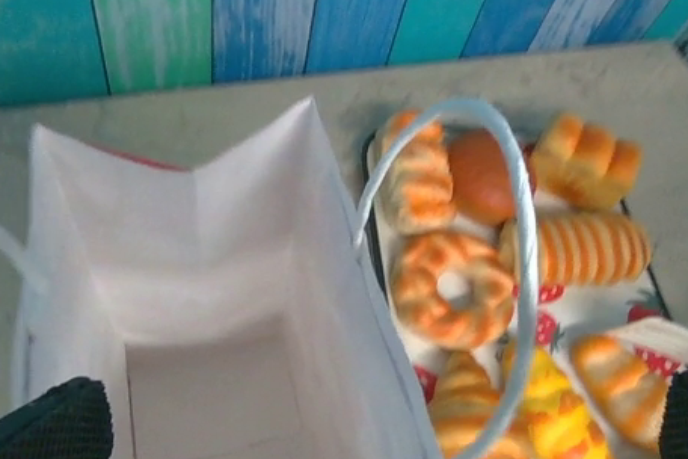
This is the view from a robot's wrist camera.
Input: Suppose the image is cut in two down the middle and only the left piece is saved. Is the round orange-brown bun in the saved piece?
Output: no
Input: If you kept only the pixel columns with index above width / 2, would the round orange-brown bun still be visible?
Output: yes
